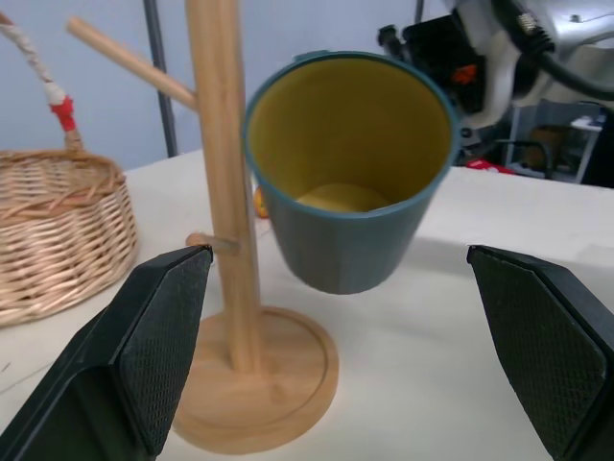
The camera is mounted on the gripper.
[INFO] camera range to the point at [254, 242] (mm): 219
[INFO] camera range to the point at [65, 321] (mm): 320
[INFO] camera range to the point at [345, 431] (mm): 230
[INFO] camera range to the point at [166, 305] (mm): 72
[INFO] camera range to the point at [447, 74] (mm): 233
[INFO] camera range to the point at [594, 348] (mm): 59
